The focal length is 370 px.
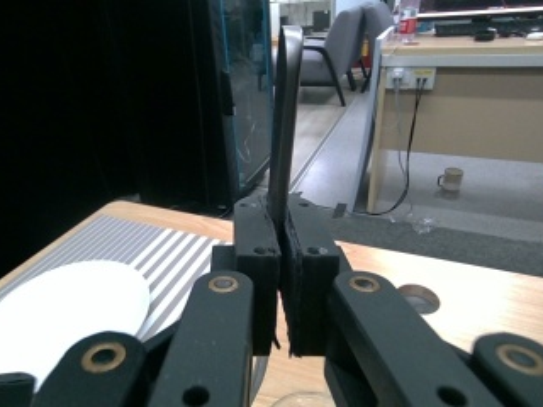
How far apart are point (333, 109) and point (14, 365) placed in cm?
313.3

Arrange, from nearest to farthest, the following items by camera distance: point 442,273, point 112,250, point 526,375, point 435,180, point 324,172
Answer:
1. point 526,375
2. point 442,273
3. point 112,250
4. point 435,180
5. point 324,172

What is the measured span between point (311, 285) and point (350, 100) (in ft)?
11.650

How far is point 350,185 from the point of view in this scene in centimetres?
206.7

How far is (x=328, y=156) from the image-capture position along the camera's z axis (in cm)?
240.5

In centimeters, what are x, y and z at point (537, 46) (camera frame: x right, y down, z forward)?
(88.5, -52.6, 130.4)

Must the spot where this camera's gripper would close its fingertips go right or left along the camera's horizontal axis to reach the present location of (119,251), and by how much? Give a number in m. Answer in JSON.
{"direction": "left", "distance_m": 0.235}

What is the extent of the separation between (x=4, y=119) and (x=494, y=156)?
176.5 centimetres

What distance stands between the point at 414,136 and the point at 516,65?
398mm

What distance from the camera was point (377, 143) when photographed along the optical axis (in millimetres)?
1634

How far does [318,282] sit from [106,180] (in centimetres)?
164.1

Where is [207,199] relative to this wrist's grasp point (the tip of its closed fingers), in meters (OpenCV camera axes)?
(-0.289, -0.026, 1.537)

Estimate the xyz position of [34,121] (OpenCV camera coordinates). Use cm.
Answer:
(-81.5, -28.4, 120.1)

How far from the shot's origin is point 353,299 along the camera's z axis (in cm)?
6.8

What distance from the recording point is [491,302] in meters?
0.442

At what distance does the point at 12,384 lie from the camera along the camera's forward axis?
0.218 meters

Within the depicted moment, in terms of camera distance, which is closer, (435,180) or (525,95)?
(525,95)

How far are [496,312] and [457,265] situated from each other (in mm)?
82

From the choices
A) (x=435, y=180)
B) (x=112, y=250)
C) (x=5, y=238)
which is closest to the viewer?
(x=112, y=250)

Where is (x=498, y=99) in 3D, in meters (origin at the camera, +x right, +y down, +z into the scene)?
(0.814, -0.378, 1.395)

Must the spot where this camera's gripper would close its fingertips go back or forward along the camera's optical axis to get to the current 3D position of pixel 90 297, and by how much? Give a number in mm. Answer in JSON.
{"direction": "forward", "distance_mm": 350}

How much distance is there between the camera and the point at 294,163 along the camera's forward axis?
2348mm

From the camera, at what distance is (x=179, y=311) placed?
44.5cm

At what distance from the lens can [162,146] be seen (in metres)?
1.575

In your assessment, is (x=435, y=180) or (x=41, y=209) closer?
(x=41, y=209)

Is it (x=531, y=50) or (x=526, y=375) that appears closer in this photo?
(x=526, y=375)

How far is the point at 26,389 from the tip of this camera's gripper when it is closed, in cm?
22.3
